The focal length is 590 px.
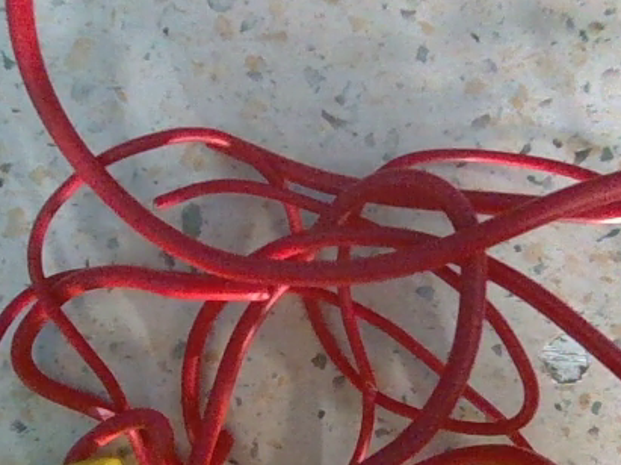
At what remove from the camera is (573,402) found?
9.5cm

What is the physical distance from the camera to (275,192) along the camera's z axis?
8.9 cm

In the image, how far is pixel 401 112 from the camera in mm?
92

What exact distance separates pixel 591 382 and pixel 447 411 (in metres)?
0.042

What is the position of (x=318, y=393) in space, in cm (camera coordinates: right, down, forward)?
(0.1, 2.6, 9.2)

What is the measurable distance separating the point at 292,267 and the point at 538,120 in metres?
0.051

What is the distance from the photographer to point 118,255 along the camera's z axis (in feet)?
0.294

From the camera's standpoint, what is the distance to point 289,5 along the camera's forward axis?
9.1 cm

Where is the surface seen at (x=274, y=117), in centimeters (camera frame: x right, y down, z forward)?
(-0.6, -1.7, 9.1)

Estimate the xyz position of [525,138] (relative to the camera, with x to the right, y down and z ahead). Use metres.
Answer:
(0.033, -0.015, 0.094)

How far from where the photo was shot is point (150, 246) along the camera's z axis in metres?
0.090

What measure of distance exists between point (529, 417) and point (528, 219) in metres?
0.043

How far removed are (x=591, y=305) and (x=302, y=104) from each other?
56 mm

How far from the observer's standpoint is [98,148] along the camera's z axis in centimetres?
8.9

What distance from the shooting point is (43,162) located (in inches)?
3.49

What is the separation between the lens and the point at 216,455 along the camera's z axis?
0.290 ft

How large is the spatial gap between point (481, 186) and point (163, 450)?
0.063 m

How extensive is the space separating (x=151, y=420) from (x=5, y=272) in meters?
0.032
